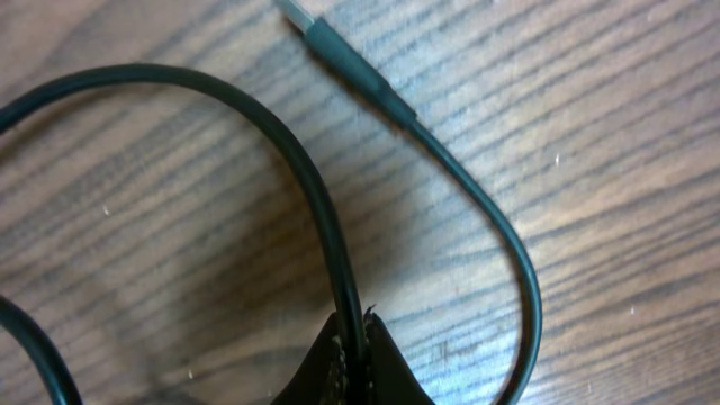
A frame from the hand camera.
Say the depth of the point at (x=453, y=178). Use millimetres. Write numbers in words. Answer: one hundred fourteen millimetres
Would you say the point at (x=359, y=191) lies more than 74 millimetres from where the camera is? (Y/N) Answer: Y
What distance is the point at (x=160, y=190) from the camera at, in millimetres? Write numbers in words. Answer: one hundred thirteen millimetres
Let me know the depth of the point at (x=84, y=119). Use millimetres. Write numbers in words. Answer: one hundred eleven millimetres
